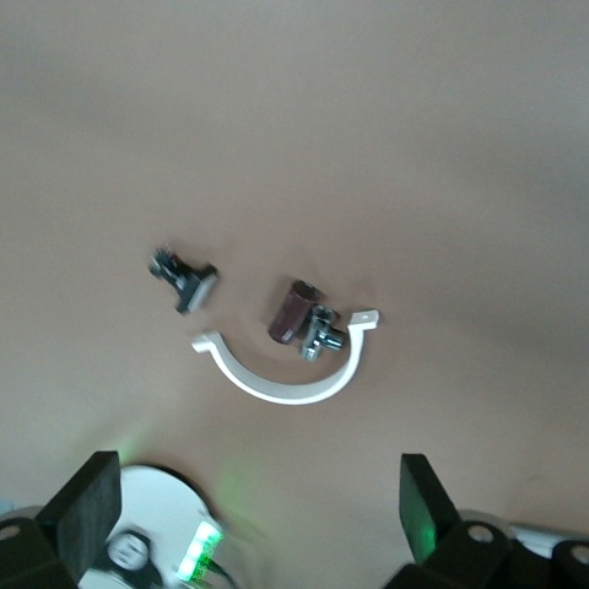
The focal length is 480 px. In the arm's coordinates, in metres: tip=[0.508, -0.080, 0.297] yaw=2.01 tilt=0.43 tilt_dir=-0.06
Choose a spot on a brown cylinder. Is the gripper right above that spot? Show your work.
Brown cylinder: pixel (303, 295)
Spot straight below the gripper: (349, 219)
Gap right in the image ≈ -0.039 m
Gap up in the image ≈ -0.071 m
Image right, in the arm's axes = (cos(yaw), sin(yaw)) = (cos(2.01), sin(2.01)) = (-0.425, 0.905)
Image up, in the arm's axes = (-sin(yaw), cos(yaw)) = (-0.905, -0.425)
Move = gap right × image right + gap up × image up = -0.039 × (-0.425, 0.905) + (-0.071) × (-0.905, -0.425) = (0.081, -0.005) m
Goal = tip + move = (0.508, -0.080) + (0.081, -0.005) = (0.589, -0.085) m
Length of the move = √(0.081² + (-0.005)²) = 0.081 m
Lined up (within 0.02 m)? 0.081 ≥ 0.02, so no
